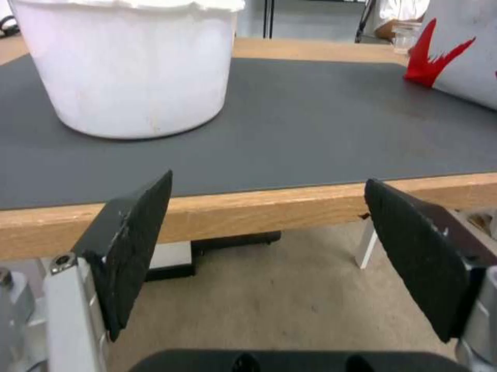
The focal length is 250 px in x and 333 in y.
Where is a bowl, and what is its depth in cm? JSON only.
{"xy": [129, 66], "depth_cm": 22.0}
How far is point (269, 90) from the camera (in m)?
0.396
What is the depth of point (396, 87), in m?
0.462
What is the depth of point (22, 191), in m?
0.189
